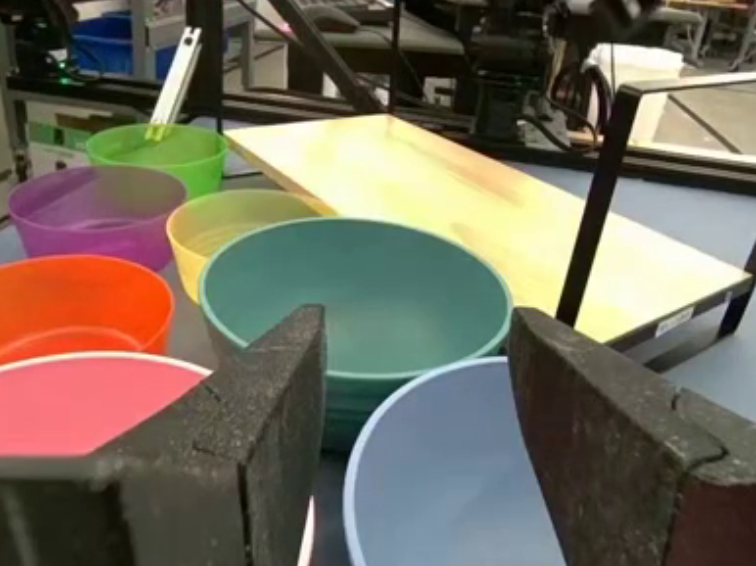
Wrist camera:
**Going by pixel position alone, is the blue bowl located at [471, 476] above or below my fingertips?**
below

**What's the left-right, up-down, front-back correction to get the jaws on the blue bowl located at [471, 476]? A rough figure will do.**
right 0.04 meters, down 0.15 meters and forward 0.13 meters

